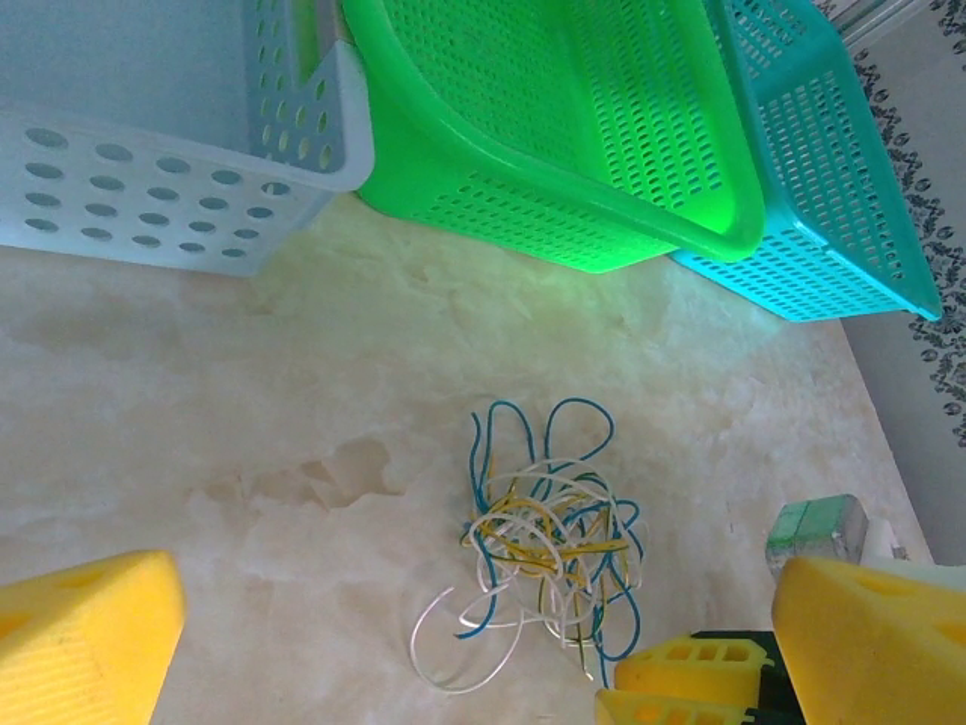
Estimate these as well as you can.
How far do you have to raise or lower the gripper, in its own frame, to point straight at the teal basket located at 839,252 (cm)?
down: 2.8 cm
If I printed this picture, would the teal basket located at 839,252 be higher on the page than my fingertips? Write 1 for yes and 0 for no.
1
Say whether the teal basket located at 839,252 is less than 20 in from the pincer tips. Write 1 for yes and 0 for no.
1
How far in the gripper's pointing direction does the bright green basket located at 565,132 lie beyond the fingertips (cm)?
around 38.1 cm
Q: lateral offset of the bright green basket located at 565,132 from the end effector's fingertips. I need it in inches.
right: 2.4 in
